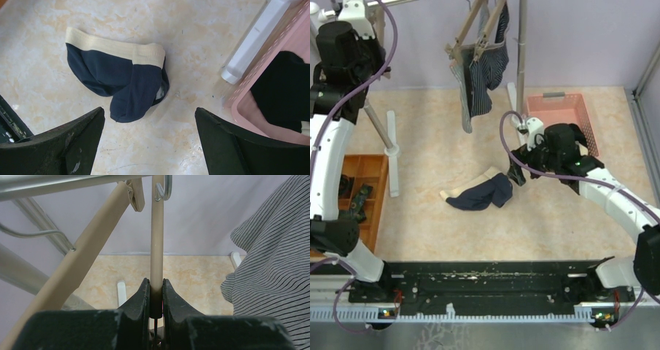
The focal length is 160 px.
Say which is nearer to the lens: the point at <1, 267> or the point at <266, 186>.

point at <1, 267>

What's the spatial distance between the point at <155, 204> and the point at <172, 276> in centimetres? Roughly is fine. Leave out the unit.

52

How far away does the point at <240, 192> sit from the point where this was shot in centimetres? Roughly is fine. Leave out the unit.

42

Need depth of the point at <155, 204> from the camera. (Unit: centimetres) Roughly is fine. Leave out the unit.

12

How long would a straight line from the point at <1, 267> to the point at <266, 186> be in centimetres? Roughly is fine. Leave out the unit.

53

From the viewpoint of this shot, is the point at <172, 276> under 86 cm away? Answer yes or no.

Yes.

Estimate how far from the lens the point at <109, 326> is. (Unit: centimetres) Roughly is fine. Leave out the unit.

3

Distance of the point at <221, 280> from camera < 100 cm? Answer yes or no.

Yes.

